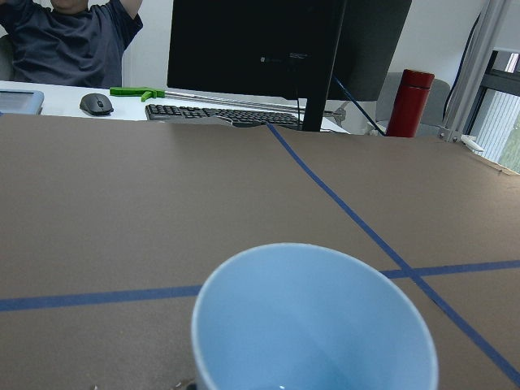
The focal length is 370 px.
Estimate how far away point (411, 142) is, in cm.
70.5
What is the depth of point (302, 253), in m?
0.169
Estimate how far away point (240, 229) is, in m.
0.335
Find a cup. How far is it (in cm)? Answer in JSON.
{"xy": [313, 318], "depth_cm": 17.6}
